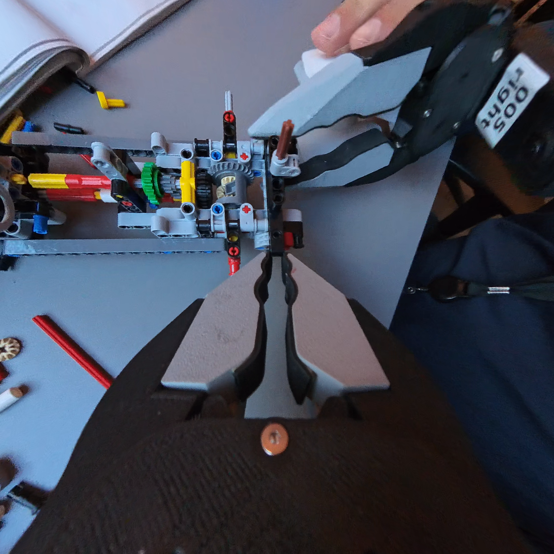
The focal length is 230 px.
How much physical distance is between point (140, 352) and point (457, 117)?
0.775 feet

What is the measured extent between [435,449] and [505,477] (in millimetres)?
287

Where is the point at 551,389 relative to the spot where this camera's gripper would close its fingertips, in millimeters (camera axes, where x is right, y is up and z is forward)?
(215, -103, 30)

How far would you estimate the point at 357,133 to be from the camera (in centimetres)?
20.3

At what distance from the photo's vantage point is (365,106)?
13.2 cm

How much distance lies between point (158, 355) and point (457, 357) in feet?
0.89

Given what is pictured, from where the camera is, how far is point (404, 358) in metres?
0.07

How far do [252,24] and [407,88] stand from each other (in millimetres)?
222

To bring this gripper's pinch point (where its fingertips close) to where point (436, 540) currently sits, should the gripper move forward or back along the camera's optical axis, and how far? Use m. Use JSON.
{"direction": "back", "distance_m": 0.114}

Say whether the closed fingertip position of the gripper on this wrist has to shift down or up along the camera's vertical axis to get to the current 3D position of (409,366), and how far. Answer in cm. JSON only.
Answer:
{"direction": "down", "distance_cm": 4.2}

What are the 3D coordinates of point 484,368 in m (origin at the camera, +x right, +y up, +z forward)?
(0.192, -0.085, 0.215)

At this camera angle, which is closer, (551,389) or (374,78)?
(374,78)

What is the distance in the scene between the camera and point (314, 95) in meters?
0.12

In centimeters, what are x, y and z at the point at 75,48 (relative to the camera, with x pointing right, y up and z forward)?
(-14.4, 16.3, 16.5)

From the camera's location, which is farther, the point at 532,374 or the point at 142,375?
the point at 532,374

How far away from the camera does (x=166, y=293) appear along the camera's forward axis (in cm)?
16.9

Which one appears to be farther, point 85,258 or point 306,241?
point 306,241

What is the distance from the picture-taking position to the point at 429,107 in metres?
0.15

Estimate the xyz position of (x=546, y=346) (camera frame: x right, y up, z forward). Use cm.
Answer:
(21.9, -5.6, 18.9)

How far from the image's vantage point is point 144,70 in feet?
0.65

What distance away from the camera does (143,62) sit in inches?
7.86

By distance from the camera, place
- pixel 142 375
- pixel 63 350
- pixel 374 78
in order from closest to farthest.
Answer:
pixel 142 375
pixel 374 78
pixel 63 350

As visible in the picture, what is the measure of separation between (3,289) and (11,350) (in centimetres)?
3.8

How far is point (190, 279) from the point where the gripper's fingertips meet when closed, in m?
0.07

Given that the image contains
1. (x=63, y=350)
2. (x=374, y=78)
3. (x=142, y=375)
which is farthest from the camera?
(x=63, y=350)

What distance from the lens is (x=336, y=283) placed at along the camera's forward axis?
8.50 inches

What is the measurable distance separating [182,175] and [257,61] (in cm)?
20.1
